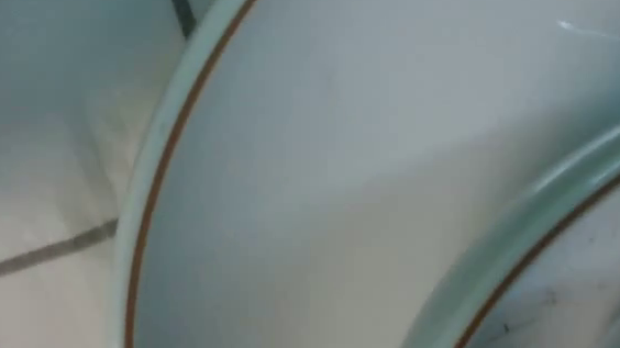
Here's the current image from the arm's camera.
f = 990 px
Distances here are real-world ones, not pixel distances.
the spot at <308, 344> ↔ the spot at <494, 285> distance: 3.0cm
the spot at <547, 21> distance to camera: 15.3cm
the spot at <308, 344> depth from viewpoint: 15.0cm
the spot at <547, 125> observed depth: 15.7cm
